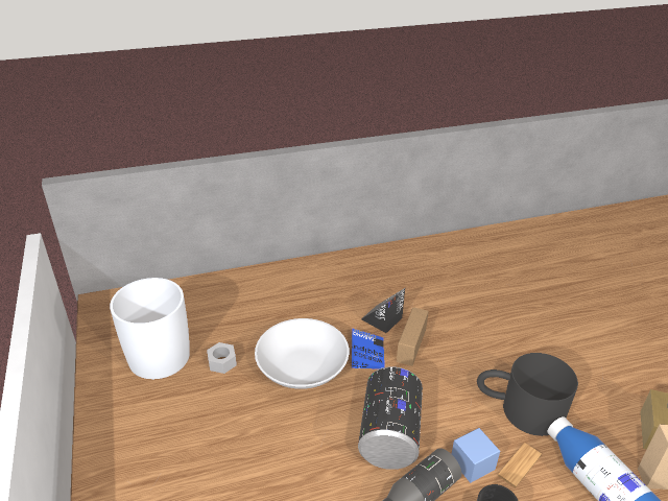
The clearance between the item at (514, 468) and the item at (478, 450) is 0.7 cm.
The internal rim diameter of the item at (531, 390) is 8.1 cm.
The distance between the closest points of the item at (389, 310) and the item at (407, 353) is 2.0 cm.
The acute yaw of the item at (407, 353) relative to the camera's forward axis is 20°.
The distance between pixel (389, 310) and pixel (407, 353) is 7.6 cm.
